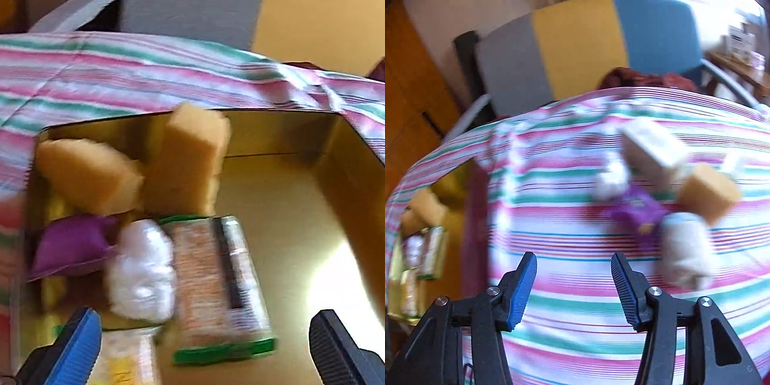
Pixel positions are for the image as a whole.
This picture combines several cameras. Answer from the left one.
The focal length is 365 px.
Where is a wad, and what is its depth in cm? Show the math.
Location: (142, 275)
Opposite edges: (104, 272), (174, 272)
Apparent size = 174 - 104 = 70 px
Real size ≈ 4.1 cm
Depth = focal length × real size / apparent size = 365 × 4.1 / 70 = 21.4 cm
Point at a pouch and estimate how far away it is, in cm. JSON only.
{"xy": [71, 248], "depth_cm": 21.3}
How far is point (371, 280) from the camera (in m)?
0.263
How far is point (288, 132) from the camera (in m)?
0.328
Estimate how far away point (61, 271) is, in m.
0.210
